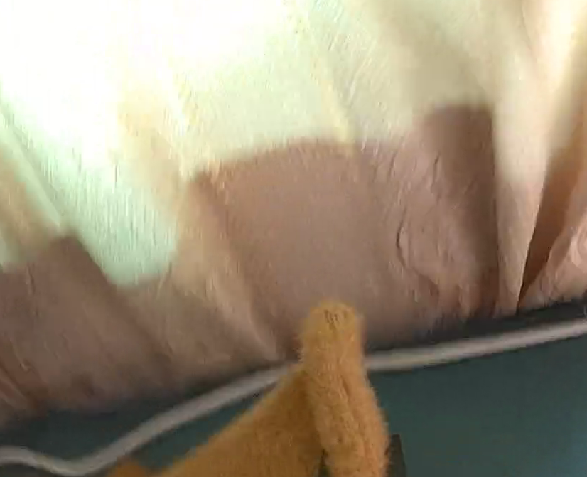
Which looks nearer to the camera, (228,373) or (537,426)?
(537,426)

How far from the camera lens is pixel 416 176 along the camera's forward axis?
211 mm

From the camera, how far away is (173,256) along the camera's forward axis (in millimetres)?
218

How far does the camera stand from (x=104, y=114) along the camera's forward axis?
18.2 centimetres

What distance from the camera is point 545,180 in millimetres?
186

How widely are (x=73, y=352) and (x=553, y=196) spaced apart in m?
0.29

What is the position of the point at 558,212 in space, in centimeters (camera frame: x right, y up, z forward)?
(13.3, 1.9, 19.5)

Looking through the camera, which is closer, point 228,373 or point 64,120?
point 64,120

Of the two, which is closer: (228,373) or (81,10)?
(81,10)

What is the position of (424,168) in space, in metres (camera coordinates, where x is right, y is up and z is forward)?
(0.063, 0.036, 0.209)

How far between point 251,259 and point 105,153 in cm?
9.7

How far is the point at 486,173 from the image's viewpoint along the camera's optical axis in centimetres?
20.5

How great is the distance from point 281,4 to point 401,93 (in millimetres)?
66

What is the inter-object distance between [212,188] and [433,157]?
108 millimetres

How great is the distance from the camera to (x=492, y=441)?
0.18 metres

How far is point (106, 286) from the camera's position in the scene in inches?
8.98

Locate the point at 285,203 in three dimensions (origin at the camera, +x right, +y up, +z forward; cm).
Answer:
(-0.4, 1.8, 22.1)

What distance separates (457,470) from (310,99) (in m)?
0.19

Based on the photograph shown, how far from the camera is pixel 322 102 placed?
0.19 metres

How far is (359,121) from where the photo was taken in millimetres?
196

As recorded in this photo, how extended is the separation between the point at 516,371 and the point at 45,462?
0.33 metres
